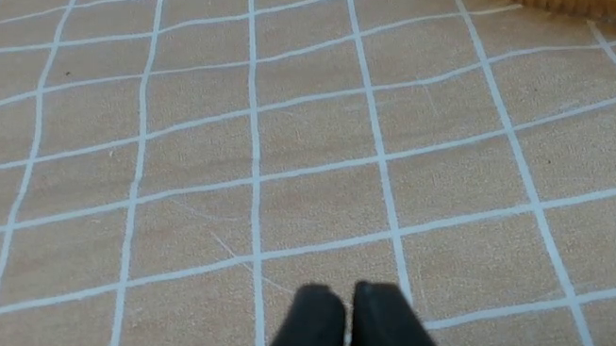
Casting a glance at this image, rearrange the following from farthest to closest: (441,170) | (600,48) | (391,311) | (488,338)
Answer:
1. (600,48)
2. (441,170)
3. (488,338)
4. (391,311)

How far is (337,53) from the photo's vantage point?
14.36 inches

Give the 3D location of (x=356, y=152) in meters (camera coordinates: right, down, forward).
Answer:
(0.018, -0.008, 0.317)

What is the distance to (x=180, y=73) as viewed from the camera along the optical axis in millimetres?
378

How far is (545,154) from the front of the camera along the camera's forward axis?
11.67 inches

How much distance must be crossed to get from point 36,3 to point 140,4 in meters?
0.062

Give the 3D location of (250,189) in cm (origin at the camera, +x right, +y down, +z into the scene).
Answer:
(-2.1, 0.6, 31.4)

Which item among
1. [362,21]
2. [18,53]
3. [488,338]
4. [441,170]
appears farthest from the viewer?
[18,53]

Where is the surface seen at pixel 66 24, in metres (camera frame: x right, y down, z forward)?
(-0.121, -0.074, 0.427)

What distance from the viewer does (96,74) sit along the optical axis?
38.9cm

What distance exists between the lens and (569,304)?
9.91 inches

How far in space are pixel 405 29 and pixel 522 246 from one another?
0.132 metres

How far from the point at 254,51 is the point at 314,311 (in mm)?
284

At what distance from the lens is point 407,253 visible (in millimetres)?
277

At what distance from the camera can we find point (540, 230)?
0.897 feet

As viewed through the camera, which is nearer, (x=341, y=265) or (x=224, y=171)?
(x=341, y=265)

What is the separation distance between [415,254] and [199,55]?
158mm

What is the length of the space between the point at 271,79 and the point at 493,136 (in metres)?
0.102

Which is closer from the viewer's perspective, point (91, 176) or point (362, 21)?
point (91, 176)

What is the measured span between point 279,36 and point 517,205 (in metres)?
0.149

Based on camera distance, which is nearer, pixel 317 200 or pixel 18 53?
pixel 317 200

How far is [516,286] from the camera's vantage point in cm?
26.0

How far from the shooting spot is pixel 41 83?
1.288 feet
